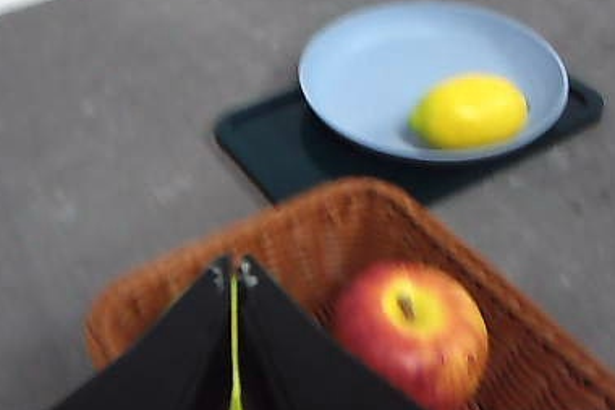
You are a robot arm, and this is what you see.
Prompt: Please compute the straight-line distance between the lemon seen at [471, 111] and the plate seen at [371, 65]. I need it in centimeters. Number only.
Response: 14.1

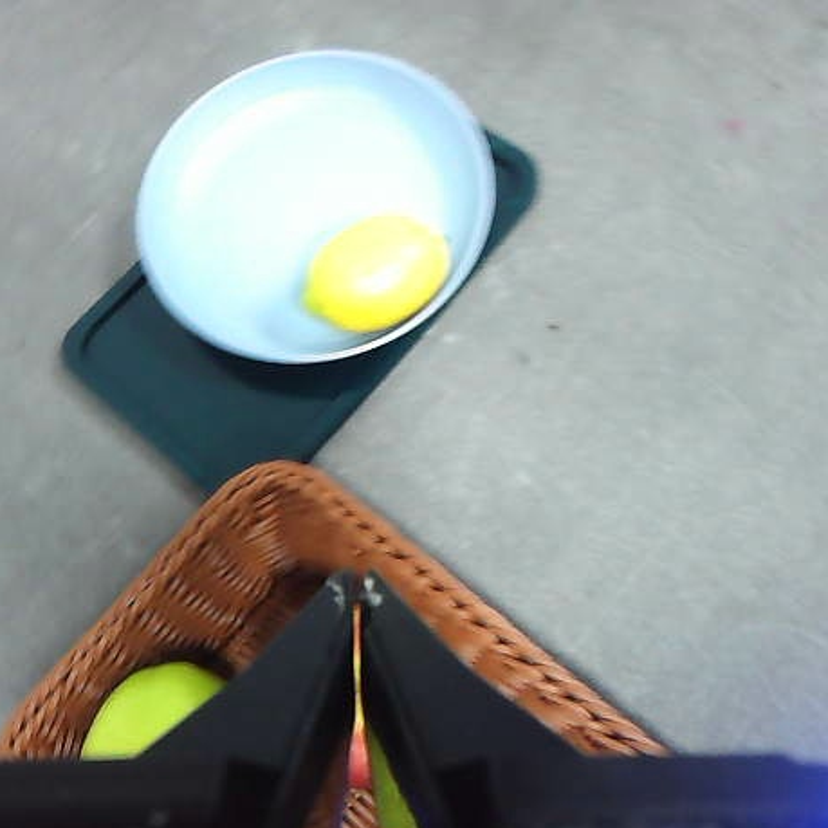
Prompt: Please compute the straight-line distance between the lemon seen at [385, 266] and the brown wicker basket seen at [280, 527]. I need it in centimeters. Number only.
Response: 14.3

